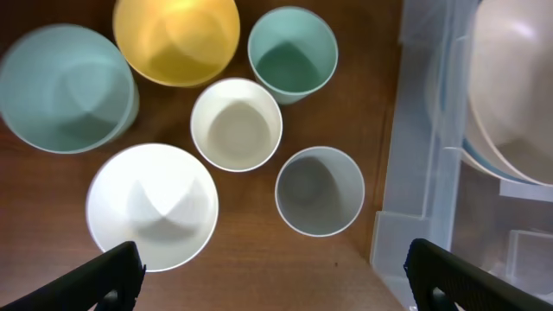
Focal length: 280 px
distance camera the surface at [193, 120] 23.4 cm.
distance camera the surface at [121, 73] 30.5 cm.
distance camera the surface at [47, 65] 28.6 cm.
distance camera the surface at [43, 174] 29.7 cm.
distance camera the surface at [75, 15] 30.9 cm.
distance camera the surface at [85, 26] 31.0 cm.
